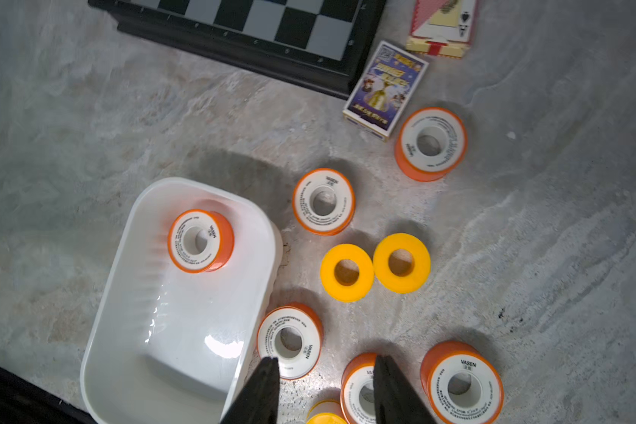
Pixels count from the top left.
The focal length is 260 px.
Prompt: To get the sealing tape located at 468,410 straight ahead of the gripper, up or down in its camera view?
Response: down

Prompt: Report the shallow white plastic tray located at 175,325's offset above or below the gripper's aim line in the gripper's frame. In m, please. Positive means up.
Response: -0.15

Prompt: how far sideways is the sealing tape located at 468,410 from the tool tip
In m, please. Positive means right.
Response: 0.14

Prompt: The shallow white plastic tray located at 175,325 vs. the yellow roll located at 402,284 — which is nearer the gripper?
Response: yellow roll

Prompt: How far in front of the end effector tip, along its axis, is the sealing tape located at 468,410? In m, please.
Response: 0.09

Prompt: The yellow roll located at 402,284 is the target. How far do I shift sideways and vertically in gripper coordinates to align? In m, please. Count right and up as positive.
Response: [0.08, -0.08]

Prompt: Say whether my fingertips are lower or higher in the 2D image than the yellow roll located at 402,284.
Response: lower

